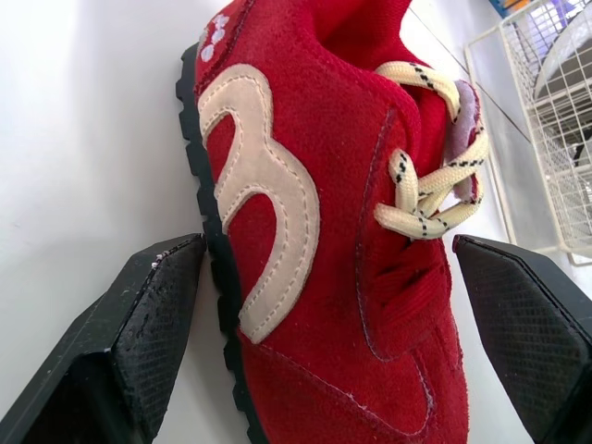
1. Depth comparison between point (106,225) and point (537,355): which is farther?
Point (106,225)
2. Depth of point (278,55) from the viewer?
86 mm
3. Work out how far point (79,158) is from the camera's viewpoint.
96 mm
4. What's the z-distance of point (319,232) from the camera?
79 mm
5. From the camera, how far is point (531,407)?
70 mm
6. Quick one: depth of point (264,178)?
85 mm
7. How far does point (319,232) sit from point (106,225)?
57 mm
